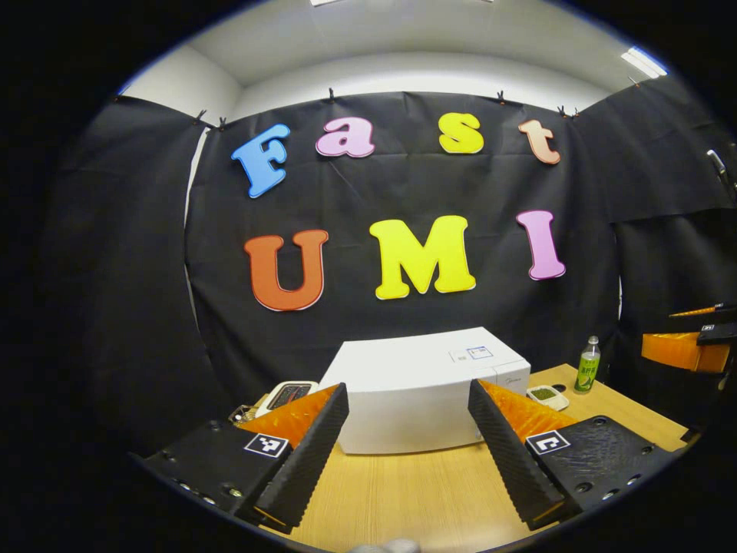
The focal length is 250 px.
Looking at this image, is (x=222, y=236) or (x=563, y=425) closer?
(x=563, y=425)

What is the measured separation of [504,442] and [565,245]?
3.096 feet

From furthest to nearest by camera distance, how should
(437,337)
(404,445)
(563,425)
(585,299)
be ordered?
(585,299)
(437,337)
(404,445)
(563,425)

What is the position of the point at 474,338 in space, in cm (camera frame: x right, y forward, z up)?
(24.2, 51.1, -16.4)

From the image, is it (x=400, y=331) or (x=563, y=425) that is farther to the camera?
(x=400, y=331)

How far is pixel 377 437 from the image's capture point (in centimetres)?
37.8

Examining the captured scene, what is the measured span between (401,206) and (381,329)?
467 mm

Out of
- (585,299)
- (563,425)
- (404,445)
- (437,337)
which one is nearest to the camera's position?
(563,425)

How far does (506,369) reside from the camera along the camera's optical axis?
1.126ft

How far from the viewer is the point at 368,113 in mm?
775

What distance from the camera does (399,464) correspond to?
36.4 centimetres

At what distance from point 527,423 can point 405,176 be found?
0.851 metres

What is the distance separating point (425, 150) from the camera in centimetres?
77.1

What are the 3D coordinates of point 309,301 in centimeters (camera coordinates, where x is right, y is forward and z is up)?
(-19.4, 77.5, -9.0)

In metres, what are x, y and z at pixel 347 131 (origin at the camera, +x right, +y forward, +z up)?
(-0.107, 0.776, 0.615)

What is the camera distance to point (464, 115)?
0.753 m

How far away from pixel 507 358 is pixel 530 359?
1.596 feet

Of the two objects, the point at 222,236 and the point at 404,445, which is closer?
the point at 404,445

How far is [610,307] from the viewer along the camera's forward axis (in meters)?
0.607

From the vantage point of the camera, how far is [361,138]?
2.543ft

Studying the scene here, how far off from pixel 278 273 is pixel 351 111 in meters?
0.760

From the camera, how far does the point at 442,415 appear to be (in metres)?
0.354

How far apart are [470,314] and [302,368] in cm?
60.9
